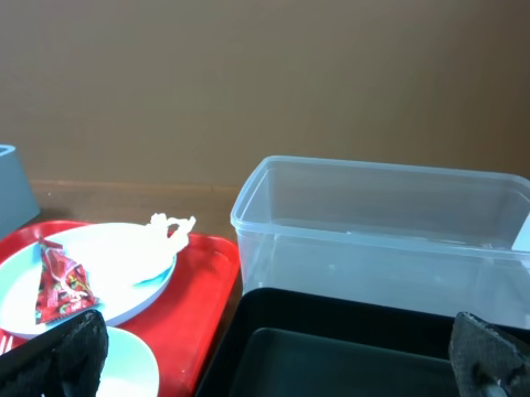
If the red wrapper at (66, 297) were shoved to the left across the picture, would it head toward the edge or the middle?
the edge
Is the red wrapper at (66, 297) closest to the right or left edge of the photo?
left
